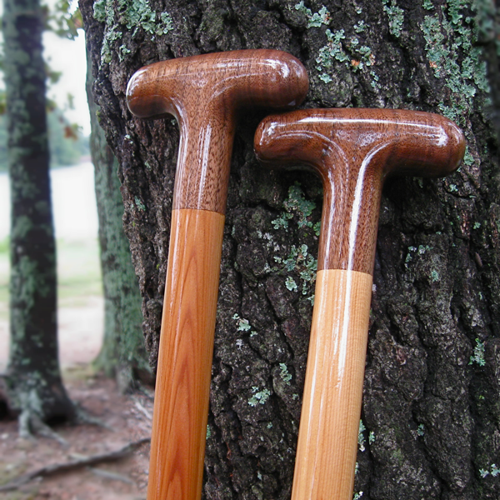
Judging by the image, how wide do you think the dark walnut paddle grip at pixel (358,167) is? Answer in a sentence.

In reality, the dark walnut paddle grip at pixel (358,167) is 108 mm wide.

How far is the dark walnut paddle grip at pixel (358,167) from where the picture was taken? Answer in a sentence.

In this image, the depth of the dark walnut paddle grip at pixel (358,167) is roughly 328 mm.

